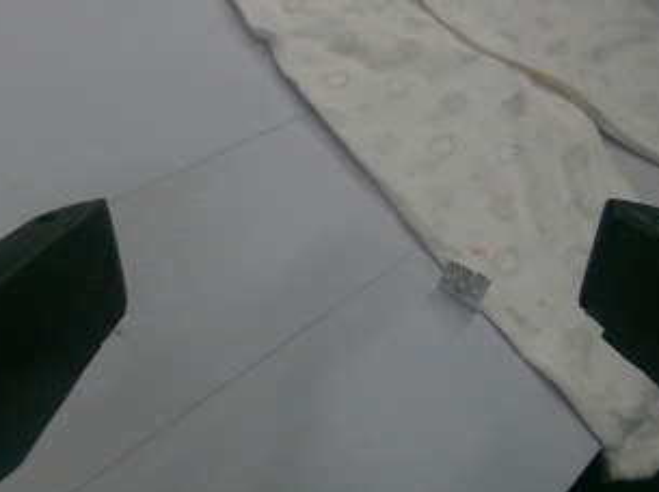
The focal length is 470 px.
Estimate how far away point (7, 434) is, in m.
0.06
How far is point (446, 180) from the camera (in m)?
0.23
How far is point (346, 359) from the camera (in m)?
0.18
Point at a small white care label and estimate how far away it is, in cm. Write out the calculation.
Position in the image: (463, 283)
Opposite edges: (443, 276), (485, 295)
Apparent span = √((485 − 443)² + (295 − 276)²) = 46 px
Real span ≈ 1.8 cm
Depth = focal length × real span / apparent span = 470 × 1.8 / 46 = 18.4 cm
